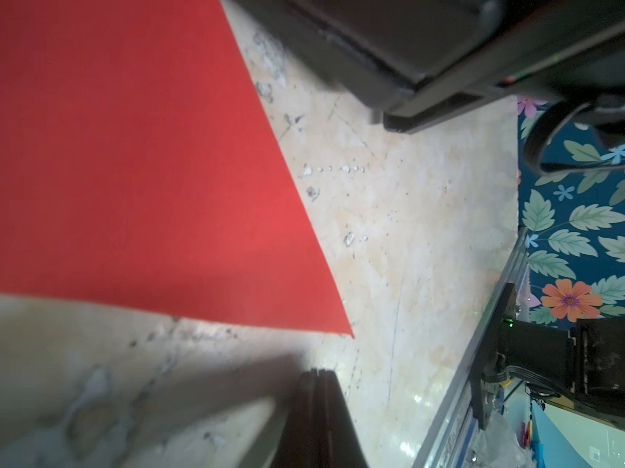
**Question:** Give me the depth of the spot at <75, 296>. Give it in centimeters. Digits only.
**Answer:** 5.2

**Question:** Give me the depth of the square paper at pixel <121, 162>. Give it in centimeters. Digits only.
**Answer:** 5.6

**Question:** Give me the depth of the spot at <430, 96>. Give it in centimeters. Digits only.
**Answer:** 8.1

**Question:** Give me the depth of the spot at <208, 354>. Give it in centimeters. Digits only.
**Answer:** 7.0

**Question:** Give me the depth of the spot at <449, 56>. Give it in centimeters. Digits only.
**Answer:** 6.3

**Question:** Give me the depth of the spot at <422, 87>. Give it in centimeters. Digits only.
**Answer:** 7.8

